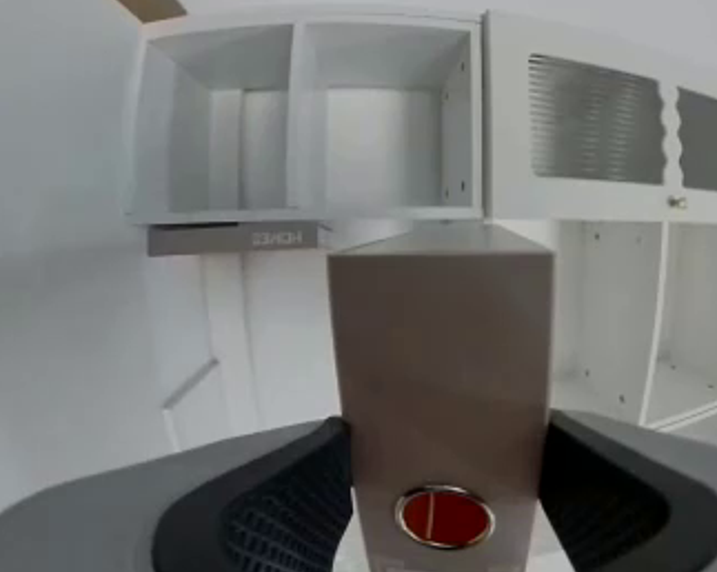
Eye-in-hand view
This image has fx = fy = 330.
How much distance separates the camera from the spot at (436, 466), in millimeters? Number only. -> 89
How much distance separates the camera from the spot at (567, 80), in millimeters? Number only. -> 363
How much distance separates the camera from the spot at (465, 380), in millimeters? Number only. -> 82
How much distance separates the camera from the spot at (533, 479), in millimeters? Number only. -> 82
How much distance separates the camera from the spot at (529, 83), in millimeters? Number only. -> 364
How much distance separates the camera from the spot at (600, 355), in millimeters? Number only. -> 587
